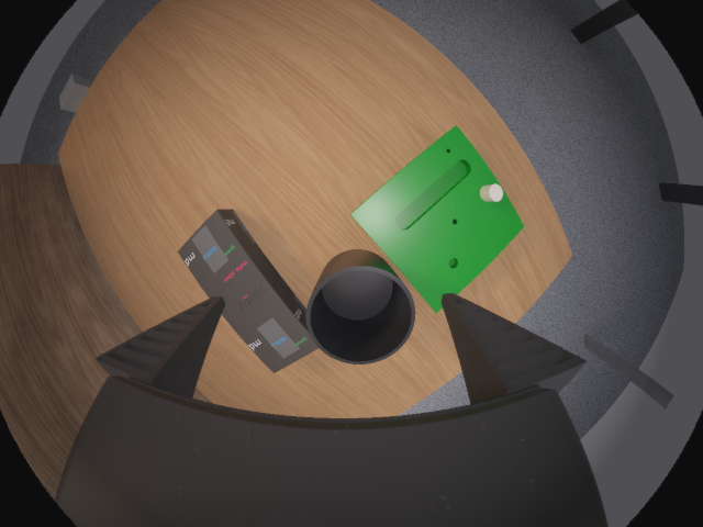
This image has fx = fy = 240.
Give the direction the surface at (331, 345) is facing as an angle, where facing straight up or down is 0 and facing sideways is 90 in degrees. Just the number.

89

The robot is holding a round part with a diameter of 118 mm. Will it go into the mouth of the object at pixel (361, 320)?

No.

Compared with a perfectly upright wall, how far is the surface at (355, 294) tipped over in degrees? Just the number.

90

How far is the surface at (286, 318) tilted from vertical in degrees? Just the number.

90

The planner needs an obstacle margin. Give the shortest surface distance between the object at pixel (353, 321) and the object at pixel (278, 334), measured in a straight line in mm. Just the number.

21

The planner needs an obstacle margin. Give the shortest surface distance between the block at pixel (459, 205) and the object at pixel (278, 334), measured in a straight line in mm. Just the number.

107

